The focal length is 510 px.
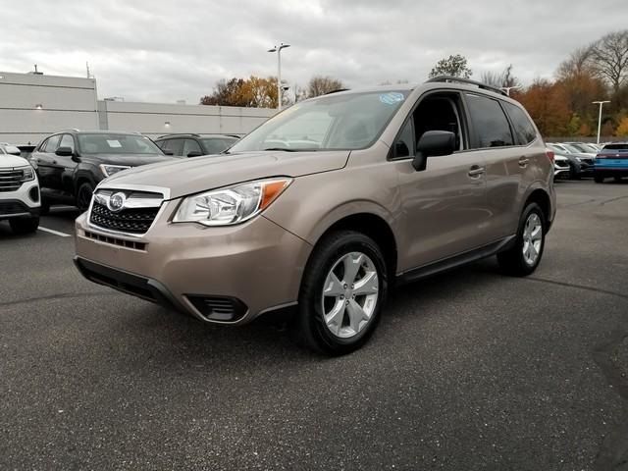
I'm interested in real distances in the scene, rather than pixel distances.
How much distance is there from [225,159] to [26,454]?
6.36 ft

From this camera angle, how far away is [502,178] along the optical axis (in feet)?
14.7

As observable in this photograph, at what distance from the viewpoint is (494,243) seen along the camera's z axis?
4531 millimetres

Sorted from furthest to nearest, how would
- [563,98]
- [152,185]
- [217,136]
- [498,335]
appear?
[563,98] → [217,136] → [498,335] → [152,185]

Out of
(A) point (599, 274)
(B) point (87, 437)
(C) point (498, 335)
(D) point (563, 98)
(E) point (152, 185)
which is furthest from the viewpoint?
(D) point (563, 98)

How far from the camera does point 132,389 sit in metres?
2.80

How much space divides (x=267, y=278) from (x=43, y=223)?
800 centimetres

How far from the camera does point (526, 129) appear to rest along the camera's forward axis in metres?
5.19

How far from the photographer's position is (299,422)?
8.14 feet

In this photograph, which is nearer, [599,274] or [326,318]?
[326,318]

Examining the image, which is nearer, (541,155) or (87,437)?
(87,437)

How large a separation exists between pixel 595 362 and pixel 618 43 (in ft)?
235

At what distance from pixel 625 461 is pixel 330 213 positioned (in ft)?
5.98

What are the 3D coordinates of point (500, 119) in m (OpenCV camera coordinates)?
(1.77, -1.10, 4.80)

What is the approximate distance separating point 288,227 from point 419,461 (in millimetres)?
1299

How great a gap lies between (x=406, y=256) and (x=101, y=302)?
8.51 ft

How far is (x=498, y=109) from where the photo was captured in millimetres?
4816

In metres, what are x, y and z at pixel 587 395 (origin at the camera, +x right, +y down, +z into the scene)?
(1.48, 0.87, 2.74)

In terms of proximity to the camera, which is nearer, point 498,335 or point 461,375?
point 461,375

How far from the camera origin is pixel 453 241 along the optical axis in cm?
396

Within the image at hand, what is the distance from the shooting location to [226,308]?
268cm

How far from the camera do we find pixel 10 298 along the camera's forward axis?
4.43 m

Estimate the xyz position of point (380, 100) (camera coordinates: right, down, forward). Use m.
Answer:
(0.50, -1.03, 3.85)
